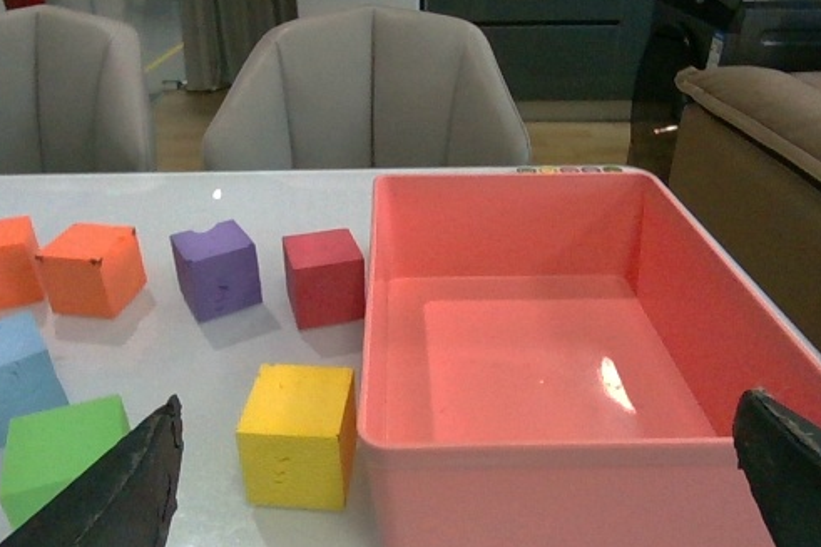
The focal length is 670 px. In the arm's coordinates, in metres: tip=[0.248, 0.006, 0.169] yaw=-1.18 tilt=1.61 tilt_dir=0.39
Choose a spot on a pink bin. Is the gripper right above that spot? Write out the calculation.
Pink bin: pixel (544, 497)
Spot straight below the gripper: below the picture
Error right in the picture ≈ 0.068 m
Error up in the picture ≈ 0.160 m
Picture right, in the arm's axes = (cos(yaw), sin(yaw)) = (cos(-1.18), sin(-1.18)) = (0.381, -0.925)
Picture up, in the arm's axes = (-sin(yaw), cos(yaw)) = (0.925, 0.381)
Move = error right × picture right + error up × picture up = 0.068 × (0.381, -0.925) + 0.160 × (0.925, 0.381) = (0.174, -0.002) m
Goal = tip + move = (0.248, 0.006) + (0.174, -0.002) = (0.422, 0.004) m
Length of the move = √(0.174² + (-0.002)²) = 0.174 m
Lined up (within 0.02 m)? 0.174 ≥ 0.02, so no
